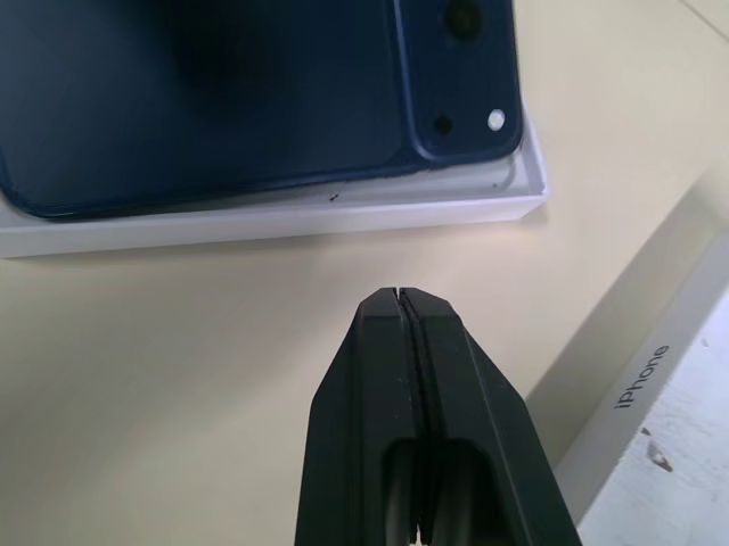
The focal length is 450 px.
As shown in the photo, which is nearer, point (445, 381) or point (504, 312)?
point (445, 381)

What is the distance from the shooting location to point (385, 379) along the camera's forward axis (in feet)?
0.21

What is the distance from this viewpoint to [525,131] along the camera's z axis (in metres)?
0.17

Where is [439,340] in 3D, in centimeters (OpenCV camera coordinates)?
(1.3, 1.1, 7.2)

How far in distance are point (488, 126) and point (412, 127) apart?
0.03 meters

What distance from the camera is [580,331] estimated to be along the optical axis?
0.16m

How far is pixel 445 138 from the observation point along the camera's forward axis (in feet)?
0.49

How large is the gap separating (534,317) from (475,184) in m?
0.05

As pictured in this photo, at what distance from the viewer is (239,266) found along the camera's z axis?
0.447 ft

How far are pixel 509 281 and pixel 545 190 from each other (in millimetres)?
35

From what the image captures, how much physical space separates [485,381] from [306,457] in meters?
0.03

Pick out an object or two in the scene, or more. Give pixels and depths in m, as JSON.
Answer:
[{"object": "shallow white box", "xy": [275, 220], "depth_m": 0.131}]

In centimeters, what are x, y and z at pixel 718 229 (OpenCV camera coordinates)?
(15.4, -1.9, 19.0)

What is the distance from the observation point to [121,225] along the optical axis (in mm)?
118

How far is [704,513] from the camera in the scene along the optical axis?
0.14m

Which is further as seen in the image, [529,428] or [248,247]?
[248,247]

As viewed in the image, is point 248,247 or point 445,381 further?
point 248,247

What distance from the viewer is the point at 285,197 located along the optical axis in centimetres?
13.9
